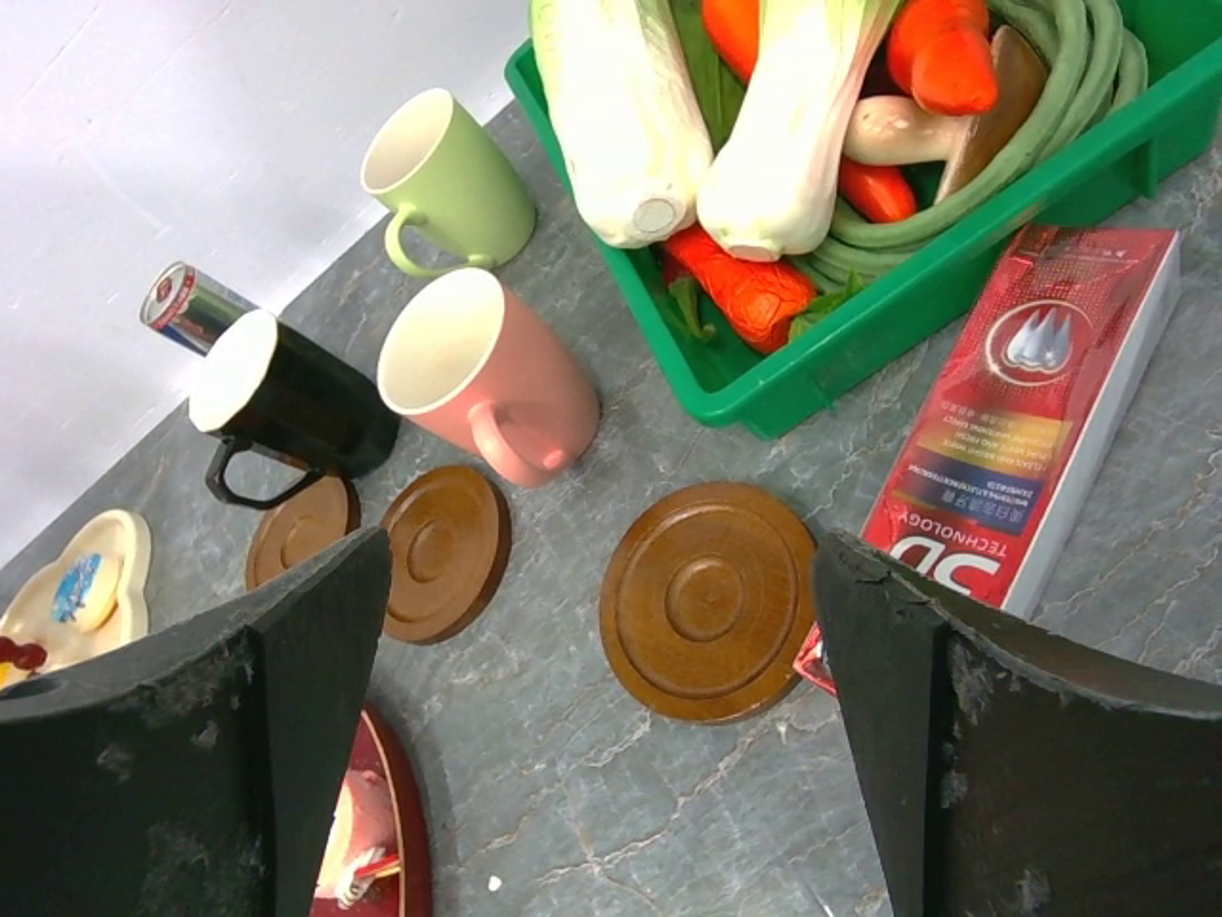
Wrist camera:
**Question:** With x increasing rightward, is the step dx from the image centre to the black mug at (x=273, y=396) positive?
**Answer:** no

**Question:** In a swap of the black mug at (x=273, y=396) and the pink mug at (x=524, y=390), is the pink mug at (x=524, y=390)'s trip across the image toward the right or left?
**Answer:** left

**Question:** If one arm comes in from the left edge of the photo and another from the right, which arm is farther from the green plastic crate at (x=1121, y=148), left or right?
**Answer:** left

